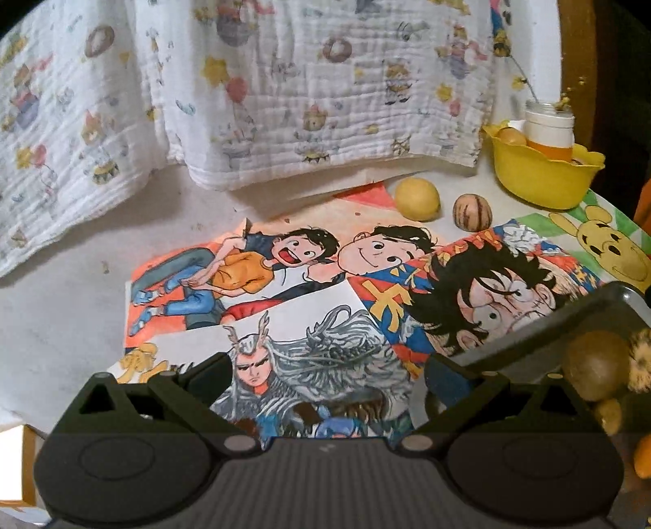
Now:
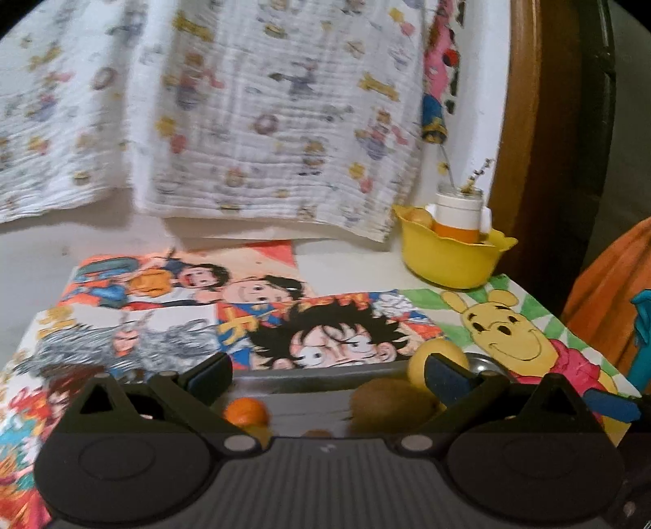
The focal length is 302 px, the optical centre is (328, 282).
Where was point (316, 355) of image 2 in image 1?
[492, 315]
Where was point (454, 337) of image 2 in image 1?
[588, 266]
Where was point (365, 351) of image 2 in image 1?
[529, 298]
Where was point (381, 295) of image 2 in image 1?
[504, 229]
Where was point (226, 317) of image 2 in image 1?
[371, 295]
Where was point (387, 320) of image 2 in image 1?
[526, 256]
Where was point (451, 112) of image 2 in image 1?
[508, 23]
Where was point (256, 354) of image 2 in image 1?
[430, 334]
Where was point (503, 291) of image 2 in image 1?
[596, 207]
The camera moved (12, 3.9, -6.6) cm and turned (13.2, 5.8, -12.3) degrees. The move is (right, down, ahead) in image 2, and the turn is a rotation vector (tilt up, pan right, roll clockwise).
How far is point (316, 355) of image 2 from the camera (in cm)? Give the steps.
In image 1: (492, 315)
Lens distortion: too large to triangulate
Estimated depth ≈ 30.7 cm
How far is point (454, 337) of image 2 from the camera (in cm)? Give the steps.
In image 1: (588, 266)
Lens distortion: too large to triangulate
Estimated depth ≈ 35.1 cm
